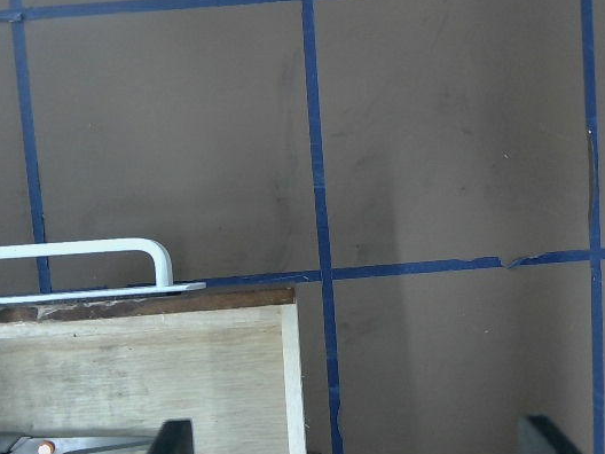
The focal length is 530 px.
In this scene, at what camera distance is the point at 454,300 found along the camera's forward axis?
1.536 ft

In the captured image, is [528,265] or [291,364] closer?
[291,364]

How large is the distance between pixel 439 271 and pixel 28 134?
0.375m

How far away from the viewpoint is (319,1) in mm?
449

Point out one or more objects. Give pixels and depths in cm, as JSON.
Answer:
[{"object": "scissors", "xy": [23, 452], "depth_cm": 35.2}]

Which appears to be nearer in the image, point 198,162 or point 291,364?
point 291,364

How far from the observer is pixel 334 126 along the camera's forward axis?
17.98 inches

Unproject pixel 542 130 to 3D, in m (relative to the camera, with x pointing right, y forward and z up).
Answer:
(0.209, 0.456, 0.084)

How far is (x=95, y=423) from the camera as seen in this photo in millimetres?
354

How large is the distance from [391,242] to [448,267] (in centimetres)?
5.6

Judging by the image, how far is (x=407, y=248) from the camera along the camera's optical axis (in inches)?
18.30

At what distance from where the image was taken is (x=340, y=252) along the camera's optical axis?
465 mm

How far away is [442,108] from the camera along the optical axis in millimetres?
455

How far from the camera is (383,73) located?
0.453m

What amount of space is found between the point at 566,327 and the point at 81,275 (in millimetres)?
433

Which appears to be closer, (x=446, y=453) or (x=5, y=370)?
(x=5, y=370)

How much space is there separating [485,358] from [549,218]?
0.137 meters

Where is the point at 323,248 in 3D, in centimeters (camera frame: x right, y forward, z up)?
(1.9, 46.5, -1.9)
